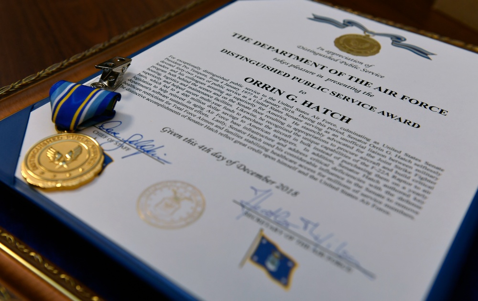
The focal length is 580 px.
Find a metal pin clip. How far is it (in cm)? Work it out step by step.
Position in the image: (112, 73)
Edge pixels: (99, 88), (125, 57)
Span in pixels = √((125 − 99)² + (88 − 57)²) = 40 px
Actual span ≈ 2.1 cm
Distance = focal length × actual span ÷ span in pixels = 580 × 2.1 ÷ 40 = 30.4 cm
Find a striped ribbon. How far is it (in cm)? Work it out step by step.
Position in the image: (80, 105)
Edge pixels: (51, 105), (119, 100)
Span in pixels = √((119 − 51)² + (105 − 100)²) = 68 px
Actual span ≈ 3.3 cm
Distance = focal length × actual span ÷ span in pixels = 580 × 3.3 ÷ 68 = 28.1 cm
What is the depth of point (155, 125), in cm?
28.7
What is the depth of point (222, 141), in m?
0.28
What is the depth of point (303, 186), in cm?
26.2
